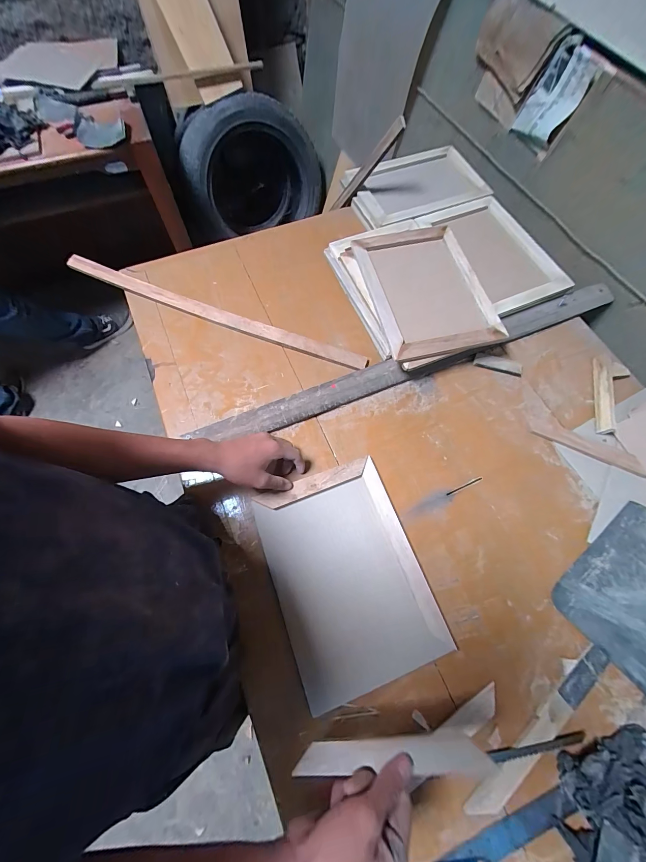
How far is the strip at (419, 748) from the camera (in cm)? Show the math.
Edge pixels: (297, 763), (494, 763)
Physical span ≈ 19.6 cm
Span in pixels = 494 − 297 = 197 px
Focal length ≈ 320 px
Distance = focal length × physical span ÷ span in pixels = 320 × 19.6 ÷ 197 = 31.8 cm
